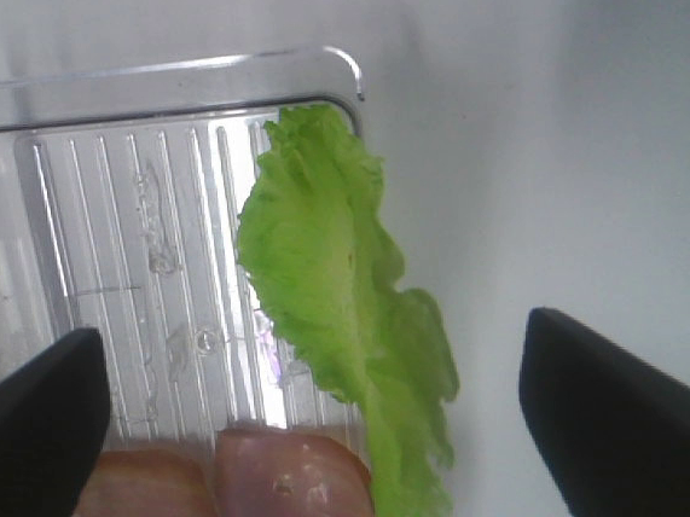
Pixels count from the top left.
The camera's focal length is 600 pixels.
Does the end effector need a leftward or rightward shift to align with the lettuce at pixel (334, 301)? right
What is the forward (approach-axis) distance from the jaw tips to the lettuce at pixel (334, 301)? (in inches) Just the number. 2.8
